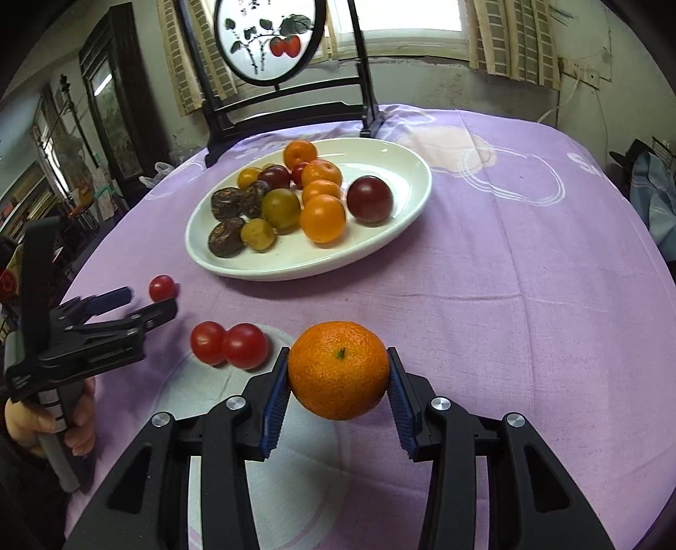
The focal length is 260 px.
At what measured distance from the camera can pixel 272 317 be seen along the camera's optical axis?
0.608 ft

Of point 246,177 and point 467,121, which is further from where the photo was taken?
point 467,121

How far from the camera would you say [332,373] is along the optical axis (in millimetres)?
93

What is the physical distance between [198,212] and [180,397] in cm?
20.0

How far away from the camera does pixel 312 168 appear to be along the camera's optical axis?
0.808ft

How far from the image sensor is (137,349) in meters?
0.12

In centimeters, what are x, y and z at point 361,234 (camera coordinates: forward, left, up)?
(21.6, -1.8, 4.5)

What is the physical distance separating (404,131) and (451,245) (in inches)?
10.89

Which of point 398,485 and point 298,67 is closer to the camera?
point 398,485

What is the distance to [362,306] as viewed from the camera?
180 mm

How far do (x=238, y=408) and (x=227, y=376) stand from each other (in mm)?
103

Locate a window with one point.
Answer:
(405, 16)

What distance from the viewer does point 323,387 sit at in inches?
3.67

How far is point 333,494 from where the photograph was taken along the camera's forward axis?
106 mm

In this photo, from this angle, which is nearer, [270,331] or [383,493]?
[383,493]

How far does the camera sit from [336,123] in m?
0.44

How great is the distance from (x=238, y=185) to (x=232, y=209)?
4.4 cm

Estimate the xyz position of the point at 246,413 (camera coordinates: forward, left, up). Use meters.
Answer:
(0.072, 0.029, -0.040)
